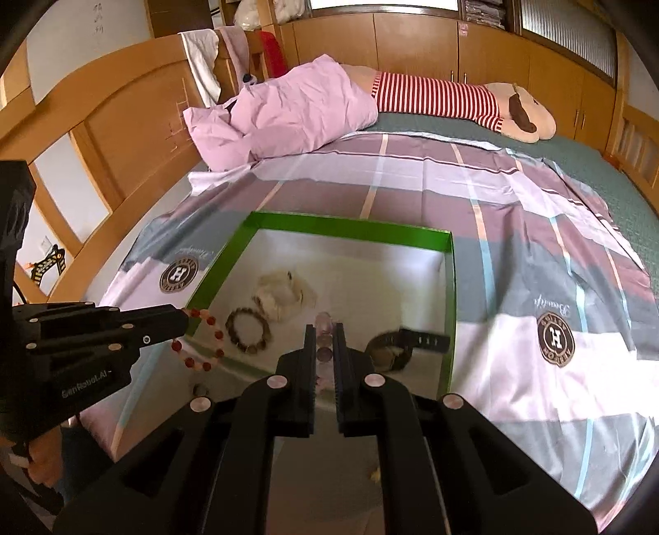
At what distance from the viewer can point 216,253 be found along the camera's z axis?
0.406 metres

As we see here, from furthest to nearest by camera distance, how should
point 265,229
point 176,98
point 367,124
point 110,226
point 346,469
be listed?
point 367,124 → point 176,98 → point 110,226 → point 265,229 → point 346,469

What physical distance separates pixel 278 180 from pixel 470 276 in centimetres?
43.6

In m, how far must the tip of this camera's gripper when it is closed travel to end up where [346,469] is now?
0.167

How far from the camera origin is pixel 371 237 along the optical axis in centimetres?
31.7

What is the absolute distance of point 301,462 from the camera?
19.5 cm

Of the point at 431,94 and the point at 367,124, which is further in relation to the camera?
the point at 431,94

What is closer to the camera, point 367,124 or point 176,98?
point 176,98

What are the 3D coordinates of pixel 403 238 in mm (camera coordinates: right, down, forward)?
(96, -36, 303)

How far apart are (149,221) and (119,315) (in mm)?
500

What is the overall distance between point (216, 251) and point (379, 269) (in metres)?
0.273

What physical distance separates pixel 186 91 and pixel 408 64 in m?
0.925

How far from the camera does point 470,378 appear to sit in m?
0.222

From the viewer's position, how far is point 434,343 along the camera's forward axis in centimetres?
18.5

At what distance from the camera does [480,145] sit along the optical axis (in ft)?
1.835

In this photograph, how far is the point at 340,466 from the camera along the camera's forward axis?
188mm

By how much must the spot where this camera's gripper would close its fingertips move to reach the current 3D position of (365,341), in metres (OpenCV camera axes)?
(0.043, 0.047, 0.147)

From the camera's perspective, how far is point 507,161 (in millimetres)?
501

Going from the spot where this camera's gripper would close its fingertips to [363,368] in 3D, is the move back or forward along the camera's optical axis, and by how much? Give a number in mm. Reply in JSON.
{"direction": "back", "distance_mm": 42}

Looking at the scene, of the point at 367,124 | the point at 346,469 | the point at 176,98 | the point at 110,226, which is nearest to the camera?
the point at 346,469

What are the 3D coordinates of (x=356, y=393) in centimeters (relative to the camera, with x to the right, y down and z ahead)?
(1.0, 4.0, 7.4)

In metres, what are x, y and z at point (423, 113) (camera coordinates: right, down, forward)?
(0.379, -0.599, 0.800)

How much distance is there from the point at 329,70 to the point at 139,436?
966 mm

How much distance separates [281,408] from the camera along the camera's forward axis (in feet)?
0.221

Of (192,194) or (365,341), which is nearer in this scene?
(365,341)

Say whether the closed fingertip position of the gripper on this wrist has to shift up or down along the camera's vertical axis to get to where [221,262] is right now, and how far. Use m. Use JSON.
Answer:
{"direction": "up", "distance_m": 0.044}

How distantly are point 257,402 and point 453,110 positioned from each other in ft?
3.492
